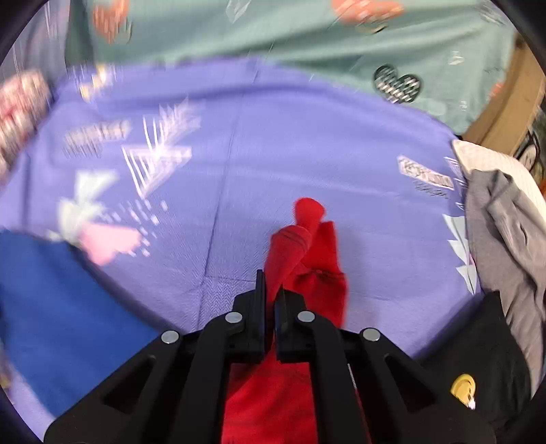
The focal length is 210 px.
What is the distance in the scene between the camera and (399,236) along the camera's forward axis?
0.774 ft

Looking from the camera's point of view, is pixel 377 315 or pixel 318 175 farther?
pixel 318 175

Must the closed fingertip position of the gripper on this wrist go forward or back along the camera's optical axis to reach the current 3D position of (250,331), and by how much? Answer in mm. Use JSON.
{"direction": "back", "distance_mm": 56}

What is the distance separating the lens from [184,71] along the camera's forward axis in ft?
1.084

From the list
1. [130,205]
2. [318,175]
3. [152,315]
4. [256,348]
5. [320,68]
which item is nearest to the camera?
[256,348]

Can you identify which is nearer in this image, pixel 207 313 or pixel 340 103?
pixel 207 313

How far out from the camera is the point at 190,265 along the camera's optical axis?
0.184 metres

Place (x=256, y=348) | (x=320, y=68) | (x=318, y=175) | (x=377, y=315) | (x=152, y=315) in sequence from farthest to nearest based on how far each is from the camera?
(x=320, y=68) > (x=318, y=175) > (x=377, y=315) > (x=152, y=315) > (x=256, y=348)

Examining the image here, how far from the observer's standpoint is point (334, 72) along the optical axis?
0.380m

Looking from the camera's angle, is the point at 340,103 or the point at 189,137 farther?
the point at 340,103

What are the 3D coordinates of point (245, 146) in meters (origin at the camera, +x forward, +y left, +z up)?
(0.262, 0.033, 0.100)

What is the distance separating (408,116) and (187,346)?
1.704ft

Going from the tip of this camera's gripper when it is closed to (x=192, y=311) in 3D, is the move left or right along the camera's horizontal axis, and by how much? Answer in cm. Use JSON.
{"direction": "left", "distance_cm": 6.8}

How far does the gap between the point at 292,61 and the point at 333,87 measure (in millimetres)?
128

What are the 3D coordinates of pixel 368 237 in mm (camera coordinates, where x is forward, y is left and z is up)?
(227, -115, -17)

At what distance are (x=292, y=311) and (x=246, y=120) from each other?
0.277 metres

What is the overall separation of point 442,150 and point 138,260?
600 mm

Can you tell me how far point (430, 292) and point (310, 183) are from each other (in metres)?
0.212

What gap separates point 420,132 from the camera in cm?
34.3

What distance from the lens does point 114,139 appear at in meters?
0.237

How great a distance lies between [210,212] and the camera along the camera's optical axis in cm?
21.5

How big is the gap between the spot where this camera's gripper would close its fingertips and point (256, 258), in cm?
6.9

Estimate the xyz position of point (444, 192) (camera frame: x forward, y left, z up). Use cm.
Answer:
(30.2, -34.0, 5.9)

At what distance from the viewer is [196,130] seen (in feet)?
0.868

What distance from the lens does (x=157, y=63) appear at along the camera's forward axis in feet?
1.149

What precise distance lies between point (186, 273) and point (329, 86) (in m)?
0.370

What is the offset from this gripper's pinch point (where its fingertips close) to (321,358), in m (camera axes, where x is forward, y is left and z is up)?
(-0.074, -0.015, -0.006)
